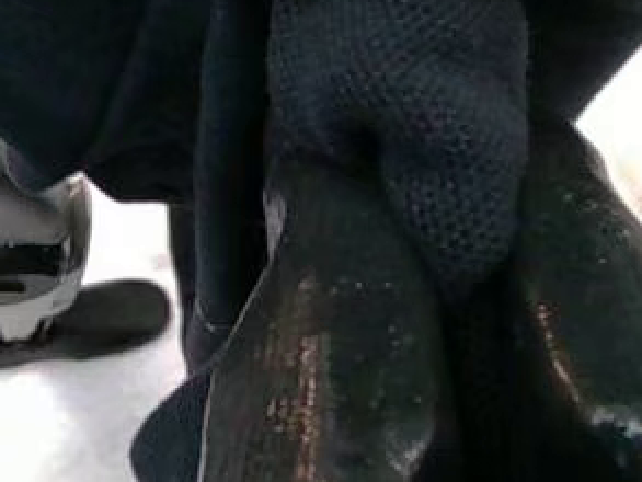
Comparing how far point (548, 246) and point (117, 364) are from the camera, the nearer is point (548, 246).
The range from the camera to point (222, 51) is 9 centimeters.
The straight-line distance between point (222, 51) and point (14, 463) is 75 centimeters.
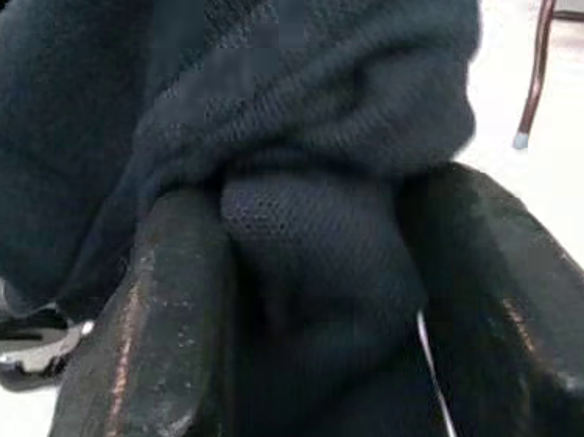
Comparing how far point (206, 263) and point (7, 72) are from the camera, the nearer is point (206, 263).
The range from the camera to point (401, 106) is 8 centimeters.
The straight-line distance between point (7, 72) and point (441, 182) is 7 centimeters.
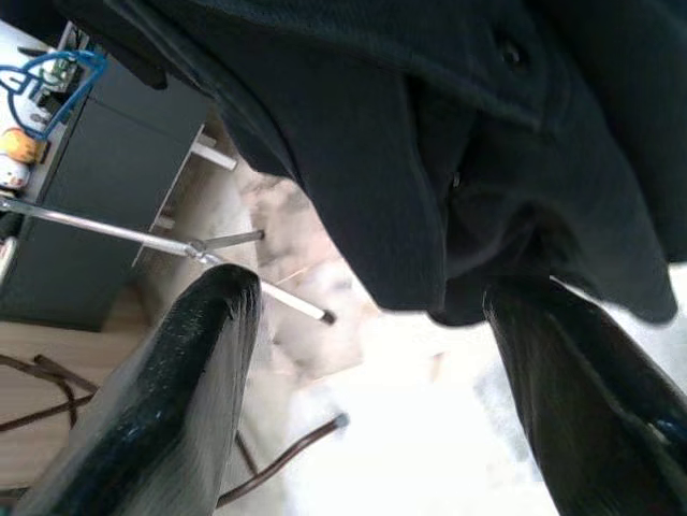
Comparing how far point (217, 275) and point (450, 378) are from the camera, the nearer is point (217, 275).
The range from the camera to point (383, 397) is 89 centimeters.
The straight-line distance between point (608, 372) and point (538, 418) is 2 centimeters.
